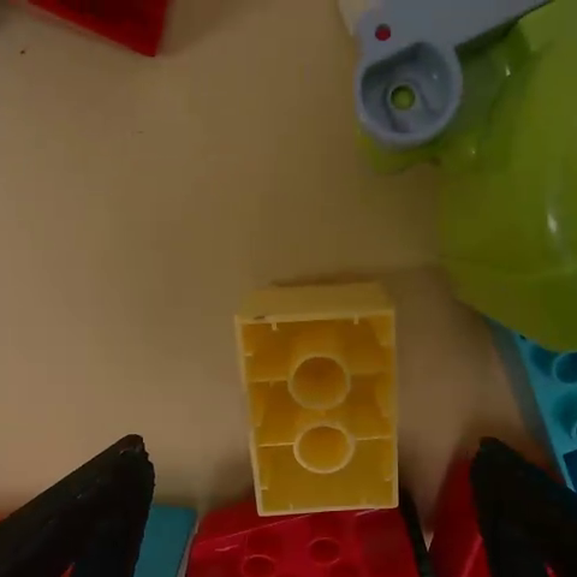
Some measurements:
depth of the hollow-bottomed yellow block at x=316, y=345 (centimetres): 10
horizontal and vertical gripper correction for the hollow-bottomed yellow block at x=316, y=345 (centimetres; count left and up as positive): 0, 2
shift to point the fingers at the red block at x=343, y=543 (centimetres; use signs: + is left and up): -1, -3
